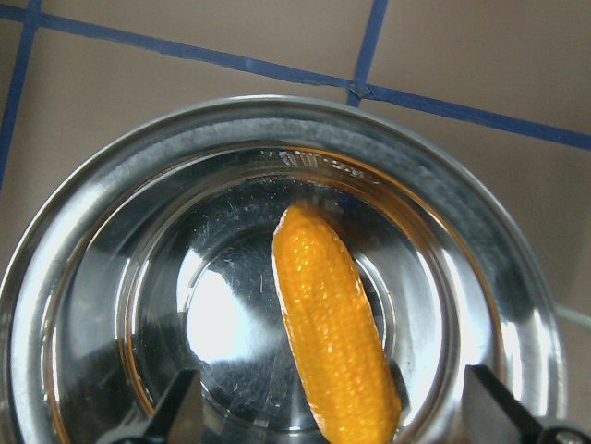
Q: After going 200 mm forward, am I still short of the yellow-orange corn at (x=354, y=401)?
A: no
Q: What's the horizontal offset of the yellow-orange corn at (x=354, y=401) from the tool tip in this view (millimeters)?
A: 18 to the right
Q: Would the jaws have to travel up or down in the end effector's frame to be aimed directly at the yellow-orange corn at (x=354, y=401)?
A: down
